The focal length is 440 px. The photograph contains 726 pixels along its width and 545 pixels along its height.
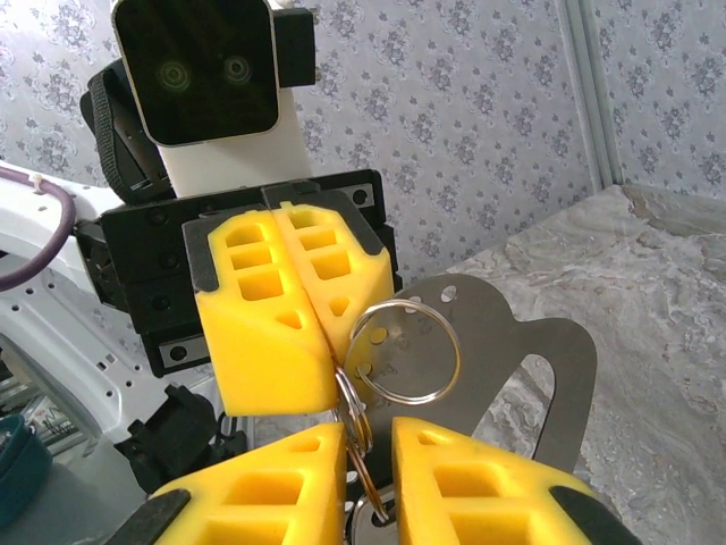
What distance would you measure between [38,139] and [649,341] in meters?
0.820

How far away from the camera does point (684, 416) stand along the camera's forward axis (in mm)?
371

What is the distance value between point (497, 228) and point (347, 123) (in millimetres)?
340

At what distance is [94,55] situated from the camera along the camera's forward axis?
0.605 metres

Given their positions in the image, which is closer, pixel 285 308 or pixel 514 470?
pixel 514 470

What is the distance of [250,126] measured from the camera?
15.0cm

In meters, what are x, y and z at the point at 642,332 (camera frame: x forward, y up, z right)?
(0.468, -0.063, 0.296)

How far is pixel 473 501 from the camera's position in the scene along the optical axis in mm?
61

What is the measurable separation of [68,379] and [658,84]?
0.842 metres

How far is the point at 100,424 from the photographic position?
41.5 centimetres

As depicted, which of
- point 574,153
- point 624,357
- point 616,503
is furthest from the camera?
point 574,153

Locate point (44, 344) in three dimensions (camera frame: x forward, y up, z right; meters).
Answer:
(0.392, -0.064, -0.286)

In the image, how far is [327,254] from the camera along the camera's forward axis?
116mm

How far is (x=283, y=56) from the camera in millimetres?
140

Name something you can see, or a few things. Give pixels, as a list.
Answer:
- flat metal tag [516, 352]
- keyring [457, 350]

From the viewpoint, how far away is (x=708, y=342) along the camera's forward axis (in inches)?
16.69

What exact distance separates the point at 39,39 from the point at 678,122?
0.907 metres

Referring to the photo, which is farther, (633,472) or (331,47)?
(331,47)
